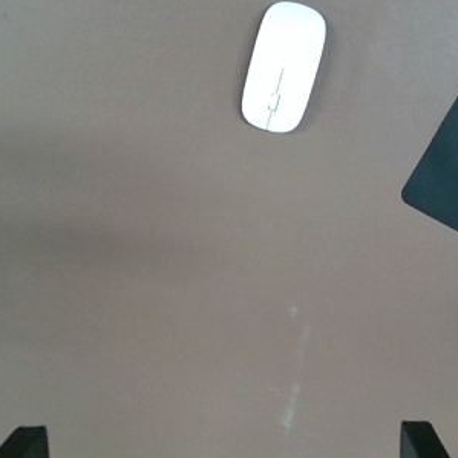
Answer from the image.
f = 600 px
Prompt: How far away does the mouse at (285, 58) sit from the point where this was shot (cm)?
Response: That's 52.0 cm.

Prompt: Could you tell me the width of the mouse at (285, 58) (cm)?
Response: Probably around 5.6 cm.

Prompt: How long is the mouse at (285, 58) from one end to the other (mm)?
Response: I'd say 113 mm.

